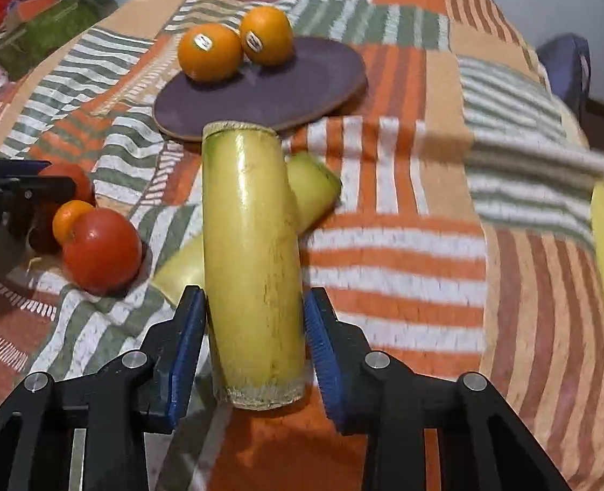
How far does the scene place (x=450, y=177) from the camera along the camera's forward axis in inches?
8.18

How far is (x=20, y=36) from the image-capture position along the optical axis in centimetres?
83.2

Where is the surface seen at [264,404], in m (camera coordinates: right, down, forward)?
(-0.011, 0.055, 0.106)

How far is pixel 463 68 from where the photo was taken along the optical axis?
0.899 ft

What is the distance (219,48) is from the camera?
10.16 inches

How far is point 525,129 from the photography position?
0.761 ft

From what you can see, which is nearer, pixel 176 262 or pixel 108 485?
pixel 108 485

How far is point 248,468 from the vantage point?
111 mm

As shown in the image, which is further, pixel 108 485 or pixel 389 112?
pixel 389 112

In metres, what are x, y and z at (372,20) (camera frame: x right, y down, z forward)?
(0.103, -0.283, 0.351)

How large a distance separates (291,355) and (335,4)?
46.6 centimetres

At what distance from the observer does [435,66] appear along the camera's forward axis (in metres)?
0.278

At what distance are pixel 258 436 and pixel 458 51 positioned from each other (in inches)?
17.01

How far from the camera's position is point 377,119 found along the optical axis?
20.4 centimetres

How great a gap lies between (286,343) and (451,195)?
5.81 inches

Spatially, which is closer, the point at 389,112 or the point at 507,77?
the point at 389,112

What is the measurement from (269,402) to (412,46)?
15.89 inches

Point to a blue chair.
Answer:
(566, 65)
